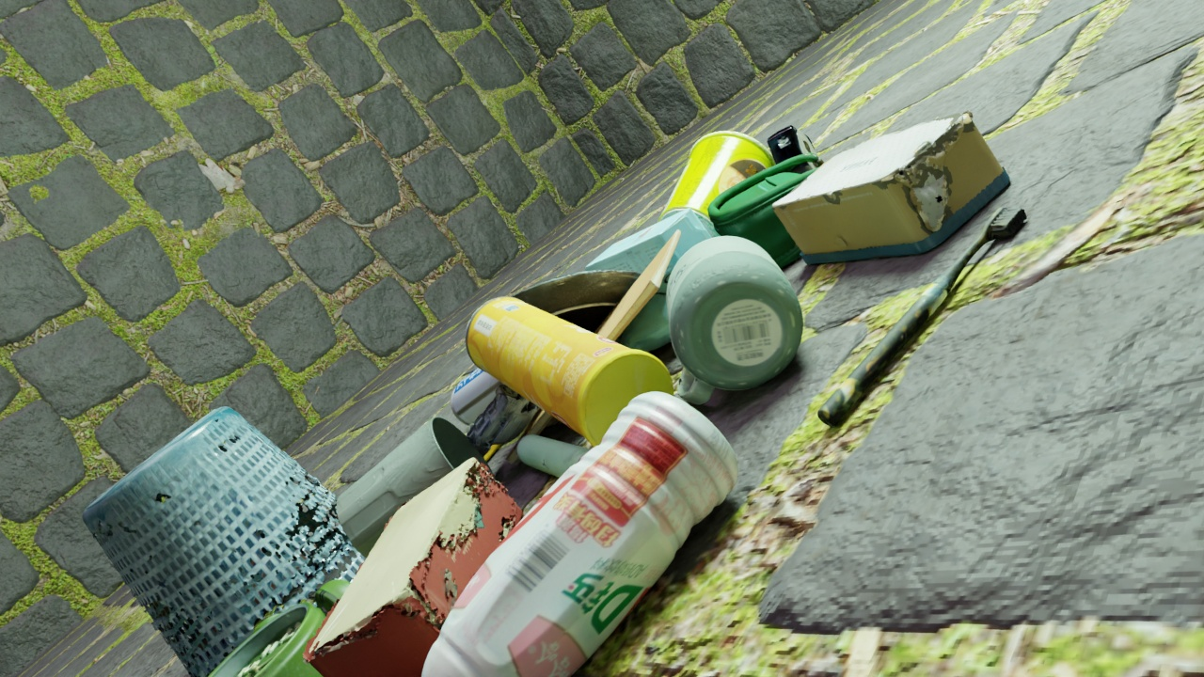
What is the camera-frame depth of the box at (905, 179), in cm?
62.8
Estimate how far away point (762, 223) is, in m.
0.742
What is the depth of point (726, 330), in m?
0.525
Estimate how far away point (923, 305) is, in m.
0.456
